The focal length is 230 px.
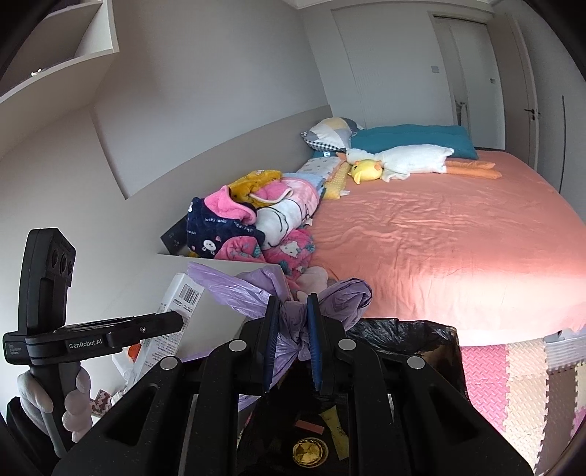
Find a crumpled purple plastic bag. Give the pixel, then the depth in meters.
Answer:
[256, 289], 0.141 meters

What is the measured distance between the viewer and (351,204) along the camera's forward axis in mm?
1141

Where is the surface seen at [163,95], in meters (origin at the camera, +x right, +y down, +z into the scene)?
(-0.495, -0.577, 0.607)

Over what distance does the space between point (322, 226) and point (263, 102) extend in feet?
2.893

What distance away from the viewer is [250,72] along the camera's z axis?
1.046 m

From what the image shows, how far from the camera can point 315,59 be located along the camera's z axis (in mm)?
1997

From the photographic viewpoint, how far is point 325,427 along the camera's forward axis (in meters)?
0.375

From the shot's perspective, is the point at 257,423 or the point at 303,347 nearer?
the point at 303,347

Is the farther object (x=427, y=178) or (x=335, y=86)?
(x=335, y=86)

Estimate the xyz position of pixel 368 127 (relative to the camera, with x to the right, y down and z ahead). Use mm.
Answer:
(921, -1464, 2387)

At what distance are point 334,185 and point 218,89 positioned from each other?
84.9cm

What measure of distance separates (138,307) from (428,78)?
3.129 meters

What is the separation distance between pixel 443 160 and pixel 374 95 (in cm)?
156.9

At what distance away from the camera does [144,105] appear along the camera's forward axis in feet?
1.793

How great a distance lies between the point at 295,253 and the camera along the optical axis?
0.778m

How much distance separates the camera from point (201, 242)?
0.695 m

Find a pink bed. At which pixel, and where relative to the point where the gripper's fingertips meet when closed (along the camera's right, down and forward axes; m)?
[457, 238], offset (0.651, -0.069, 0.589)

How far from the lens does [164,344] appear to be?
0.155 metres

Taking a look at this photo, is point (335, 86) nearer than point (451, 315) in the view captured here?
No
